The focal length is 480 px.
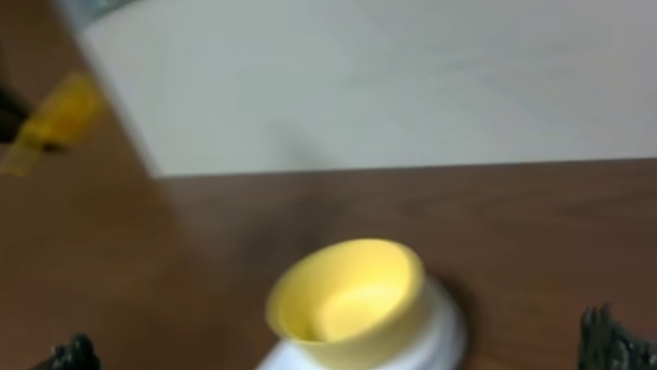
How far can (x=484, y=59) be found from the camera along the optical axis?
578 mm

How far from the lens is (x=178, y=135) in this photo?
1017 mm

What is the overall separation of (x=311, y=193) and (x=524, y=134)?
0.32m

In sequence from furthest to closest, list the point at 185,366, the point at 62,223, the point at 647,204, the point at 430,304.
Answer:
the point at 62,223, the point at 185,366, the point at 647,204, the point at 430,304

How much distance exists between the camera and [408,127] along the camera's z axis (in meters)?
0.69

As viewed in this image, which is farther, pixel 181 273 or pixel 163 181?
pixel 163 181

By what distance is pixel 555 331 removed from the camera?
36.6 cm

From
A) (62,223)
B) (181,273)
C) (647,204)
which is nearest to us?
(647,204)

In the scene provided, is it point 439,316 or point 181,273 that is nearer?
point 439,316

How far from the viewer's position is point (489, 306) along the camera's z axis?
413mm

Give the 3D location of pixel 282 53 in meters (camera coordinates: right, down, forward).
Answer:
(-0.072, -0.203, 0.746)

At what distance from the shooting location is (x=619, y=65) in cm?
50.3

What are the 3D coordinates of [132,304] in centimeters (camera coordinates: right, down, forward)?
(-27.4, 16.7, 65.7)

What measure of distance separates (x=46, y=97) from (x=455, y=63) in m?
0.81

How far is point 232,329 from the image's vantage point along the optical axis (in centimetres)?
52.0

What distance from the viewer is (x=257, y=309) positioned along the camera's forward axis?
53.6 cm

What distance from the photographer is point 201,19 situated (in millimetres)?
803

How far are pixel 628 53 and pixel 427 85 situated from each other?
0.23 metres

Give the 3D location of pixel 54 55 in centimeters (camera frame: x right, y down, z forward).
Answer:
(-55.9, -26.5, 97.5)

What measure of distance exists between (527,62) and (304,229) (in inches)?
13.75

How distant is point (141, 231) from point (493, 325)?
700 millimetres

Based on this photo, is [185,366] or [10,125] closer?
[10,125]

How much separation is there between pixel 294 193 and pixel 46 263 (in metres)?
0.55
